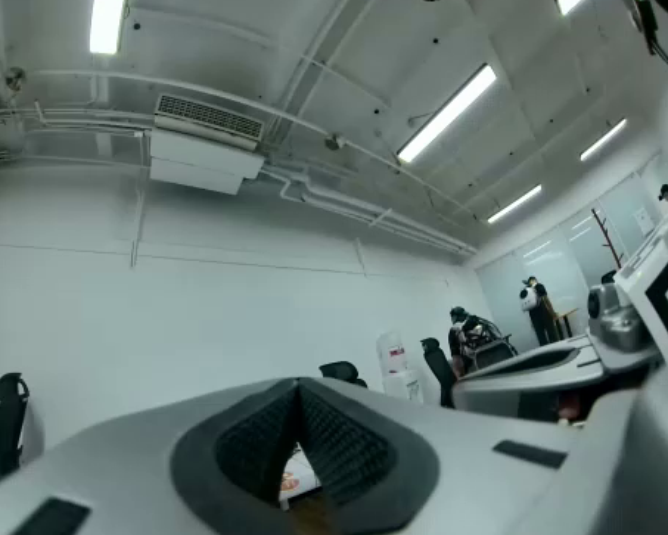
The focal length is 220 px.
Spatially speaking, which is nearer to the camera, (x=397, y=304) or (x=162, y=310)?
(x=162, y=310)

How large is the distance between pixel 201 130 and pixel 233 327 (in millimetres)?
1539

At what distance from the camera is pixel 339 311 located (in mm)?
2118

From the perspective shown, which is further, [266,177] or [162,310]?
[266,177]

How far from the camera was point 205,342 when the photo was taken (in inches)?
52.67

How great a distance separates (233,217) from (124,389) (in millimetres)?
1681

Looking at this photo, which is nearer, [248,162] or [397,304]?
[248,162]

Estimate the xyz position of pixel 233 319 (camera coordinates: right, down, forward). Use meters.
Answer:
(-0.746, 0.394, 1.533)

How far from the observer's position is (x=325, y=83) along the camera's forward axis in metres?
1.785

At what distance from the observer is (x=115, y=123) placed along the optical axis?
1062 millimetres

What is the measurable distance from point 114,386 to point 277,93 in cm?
261.8

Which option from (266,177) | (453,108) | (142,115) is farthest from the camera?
(266,177)

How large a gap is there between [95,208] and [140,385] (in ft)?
4.826

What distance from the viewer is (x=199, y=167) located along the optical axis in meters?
1.567

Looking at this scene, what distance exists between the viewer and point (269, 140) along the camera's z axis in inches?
77.37

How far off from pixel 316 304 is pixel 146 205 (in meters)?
1.782

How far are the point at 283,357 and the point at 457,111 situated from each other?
249.3 cm

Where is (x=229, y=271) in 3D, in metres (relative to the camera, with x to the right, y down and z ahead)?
(-0.851, 0.035, 1.681)

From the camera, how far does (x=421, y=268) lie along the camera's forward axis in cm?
325.0

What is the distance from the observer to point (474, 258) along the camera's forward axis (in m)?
4.671

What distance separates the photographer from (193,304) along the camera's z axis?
1.402 m

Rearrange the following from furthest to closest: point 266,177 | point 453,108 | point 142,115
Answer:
point 266,177
point 453,108
point 142,115

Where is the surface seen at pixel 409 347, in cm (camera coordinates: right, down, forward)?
(84.1, 86.6, 236.6)
